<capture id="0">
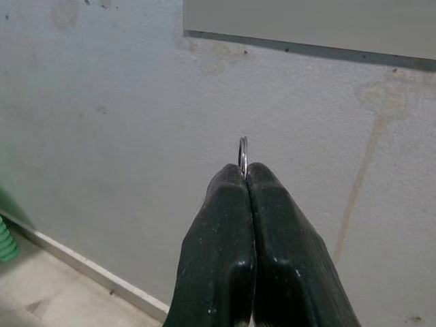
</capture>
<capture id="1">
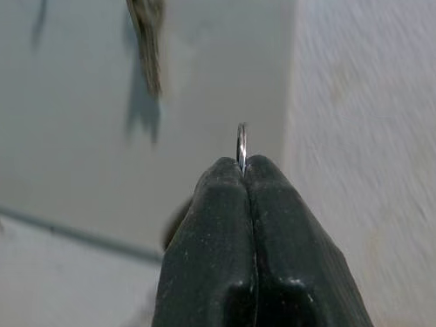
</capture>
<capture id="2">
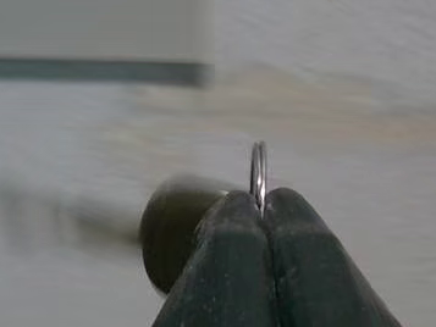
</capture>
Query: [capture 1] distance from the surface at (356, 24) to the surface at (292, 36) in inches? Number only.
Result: 0.9
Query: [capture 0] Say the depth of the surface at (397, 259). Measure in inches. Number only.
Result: 14.9
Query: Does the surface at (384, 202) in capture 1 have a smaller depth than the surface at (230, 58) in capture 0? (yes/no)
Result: yes
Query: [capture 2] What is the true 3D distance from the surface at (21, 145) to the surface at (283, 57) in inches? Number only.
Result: 5.9
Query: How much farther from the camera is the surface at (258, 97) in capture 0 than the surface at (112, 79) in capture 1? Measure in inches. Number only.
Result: 7.4
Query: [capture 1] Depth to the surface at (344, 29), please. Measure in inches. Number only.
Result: 5.3
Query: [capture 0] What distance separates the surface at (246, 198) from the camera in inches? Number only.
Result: 2.9
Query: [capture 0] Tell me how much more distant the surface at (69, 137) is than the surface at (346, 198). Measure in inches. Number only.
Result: 9.5
